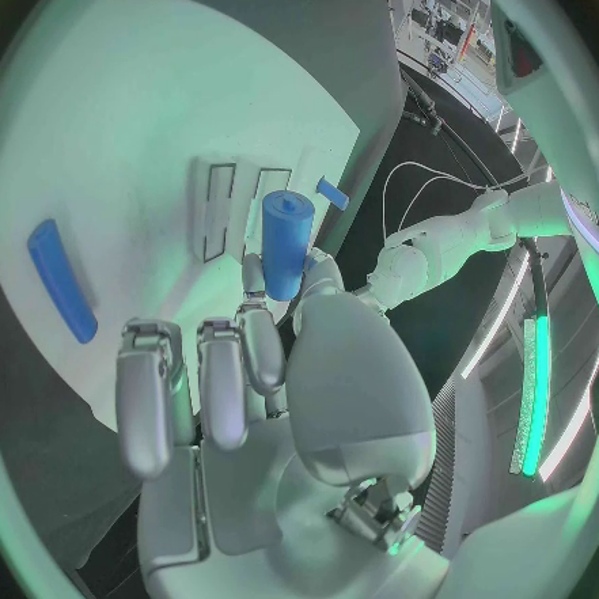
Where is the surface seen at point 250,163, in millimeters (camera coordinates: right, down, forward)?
(-30, -68, 100)

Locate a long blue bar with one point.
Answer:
(61, 280)

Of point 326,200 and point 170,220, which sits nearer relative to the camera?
point 170,220

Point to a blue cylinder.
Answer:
(284, 242)

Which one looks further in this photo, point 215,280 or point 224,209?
point 215,280

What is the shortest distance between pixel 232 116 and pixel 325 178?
0.177m

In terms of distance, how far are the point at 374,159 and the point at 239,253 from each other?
496mm

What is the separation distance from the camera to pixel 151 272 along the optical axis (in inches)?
3.52

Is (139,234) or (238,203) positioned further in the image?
(238,203)

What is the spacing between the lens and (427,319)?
33.94 inches

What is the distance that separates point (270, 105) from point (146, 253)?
110 mm

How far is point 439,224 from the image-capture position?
0.910ft

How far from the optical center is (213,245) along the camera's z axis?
11.6 cm

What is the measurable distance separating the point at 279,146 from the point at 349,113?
0.461ft

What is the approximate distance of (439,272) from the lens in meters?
0.275

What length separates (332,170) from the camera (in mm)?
242

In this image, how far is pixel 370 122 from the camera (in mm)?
266

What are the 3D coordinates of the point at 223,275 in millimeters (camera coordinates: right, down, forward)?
(-71, -19, 161)

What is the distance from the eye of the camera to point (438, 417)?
1.269 meters
